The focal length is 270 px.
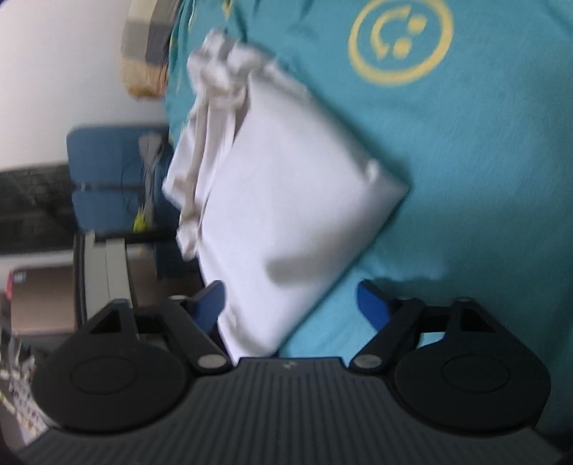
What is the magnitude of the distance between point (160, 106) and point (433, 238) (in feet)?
4.66

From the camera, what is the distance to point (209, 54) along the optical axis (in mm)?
288

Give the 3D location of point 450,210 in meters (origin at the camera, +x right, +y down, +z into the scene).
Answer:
(0.074, -0.005, 0.109)

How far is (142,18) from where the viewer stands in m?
0.64

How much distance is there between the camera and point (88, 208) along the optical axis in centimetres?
125.9

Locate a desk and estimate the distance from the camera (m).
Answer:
(104, 271), 0.713 m

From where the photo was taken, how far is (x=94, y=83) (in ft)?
2.88

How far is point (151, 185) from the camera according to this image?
1.05 metres

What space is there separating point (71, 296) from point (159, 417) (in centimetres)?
224.8

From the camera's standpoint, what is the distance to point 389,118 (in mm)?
132

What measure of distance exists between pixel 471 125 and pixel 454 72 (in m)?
0.03

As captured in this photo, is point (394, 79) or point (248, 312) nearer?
point (394, 79)

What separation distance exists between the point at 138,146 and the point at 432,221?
1461 millimetres

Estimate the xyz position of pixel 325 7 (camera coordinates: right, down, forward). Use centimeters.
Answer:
(2.8, -17.5, 16.4)

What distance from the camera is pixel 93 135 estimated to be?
41.60 inches

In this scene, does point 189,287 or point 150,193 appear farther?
point 189,287

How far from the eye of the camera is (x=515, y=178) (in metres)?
0.08

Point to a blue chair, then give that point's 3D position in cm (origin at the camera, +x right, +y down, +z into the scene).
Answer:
[107,172], at (-103.2, -27.7, 122.0)

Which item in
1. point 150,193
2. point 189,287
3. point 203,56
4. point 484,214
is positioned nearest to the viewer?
point 484,214
